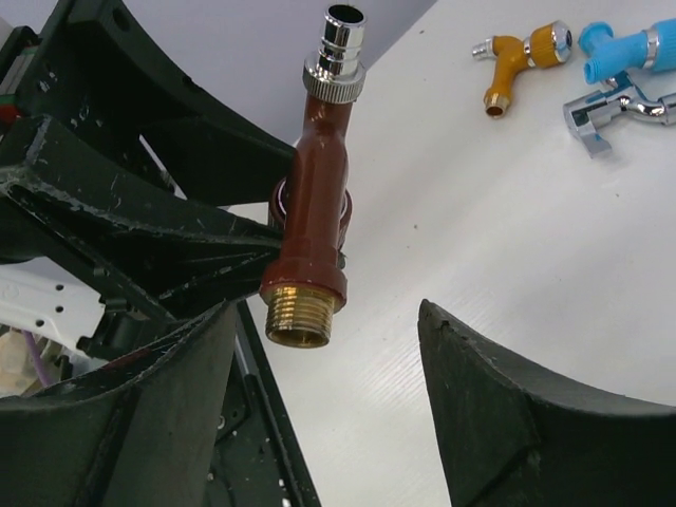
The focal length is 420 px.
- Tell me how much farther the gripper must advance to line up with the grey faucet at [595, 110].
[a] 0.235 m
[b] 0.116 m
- a
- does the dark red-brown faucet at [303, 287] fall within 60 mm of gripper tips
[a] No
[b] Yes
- b
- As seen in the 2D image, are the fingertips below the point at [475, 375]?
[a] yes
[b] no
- b
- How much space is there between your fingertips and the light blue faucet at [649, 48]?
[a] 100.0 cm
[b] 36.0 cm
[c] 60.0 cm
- b
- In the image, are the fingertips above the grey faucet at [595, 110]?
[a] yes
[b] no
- b
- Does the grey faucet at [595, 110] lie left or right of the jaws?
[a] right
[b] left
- a
